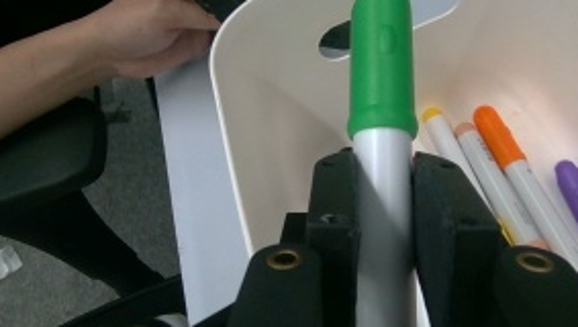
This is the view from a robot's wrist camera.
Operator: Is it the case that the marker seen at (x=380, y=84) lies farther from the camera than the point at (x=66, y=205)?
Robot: No.
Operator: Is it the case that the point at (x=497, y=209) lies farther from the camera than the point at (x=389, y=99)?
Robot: Yes.
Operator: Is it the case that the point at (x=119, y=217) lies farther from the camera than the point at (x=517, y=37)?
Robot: Yes.
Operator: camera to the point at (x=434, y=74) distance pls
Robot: About 27.1 cm.
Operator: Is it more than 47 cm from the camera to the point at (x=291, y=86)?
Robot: No.
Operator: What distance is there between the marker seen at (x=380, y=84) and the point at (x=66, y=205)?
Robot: About 39.5 cm.
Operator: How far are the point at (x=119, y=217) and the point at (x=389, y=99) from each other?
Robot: About 119.9 cm.
